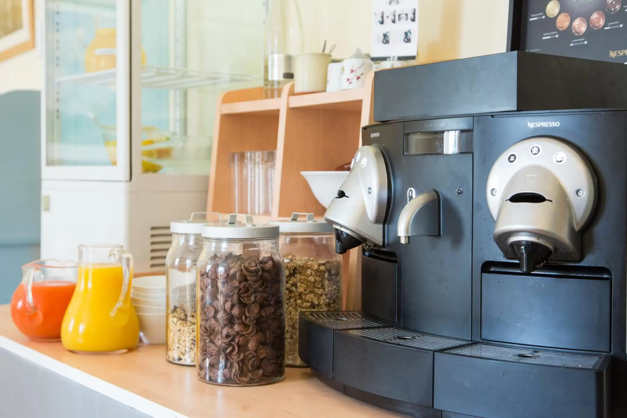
Can you tell me whether the plastic container with lid at column 240, row 304 or the glass pitcher of orange juice at column 101, row 302 is the bigger object? Answer in a sentence.
Answer: I'd go with the plastic container with lid.
Does the plastic container with lid at column 240, row 304 measure less than 0.26 m from side to side? Yes or no?
Answer: yes
Which thing is bigger actually, the drip tray at column 531, row 356 or the glass pitcher of red juice at column 43, row 298? Answer in a sentence.
Answer: The drip tray is larger.
Compare the depth of the glass pitcher of red juice at column 43, row 298 and the drip tray at column 531, row 356; which is closer to the camera? Answer in a sentence.
Answer: It looks like the drip tray is nearer.
Please tell me how long the white plastic lid on jar at column 239, row 229 is. In m, please. Tell me briefly.
Answer: Best guess, 0.1 m.
Camera-to-white ceramic bowl at column 325, row 184 range in m? Tell me briefly.
Answer: Maybe 1.9 m.
